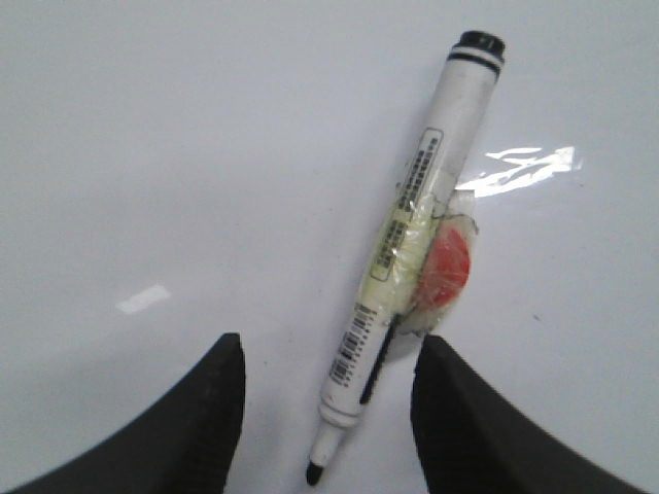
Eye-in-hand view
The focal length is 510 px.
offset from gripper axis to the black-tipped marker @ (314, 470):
left 0.4 cm, down 4.8 cm
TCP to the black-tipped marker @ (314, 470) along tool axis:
1.8 cm
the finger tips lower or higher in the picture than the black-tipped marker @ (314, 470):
higher
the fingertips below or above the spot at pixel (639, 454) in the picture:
above
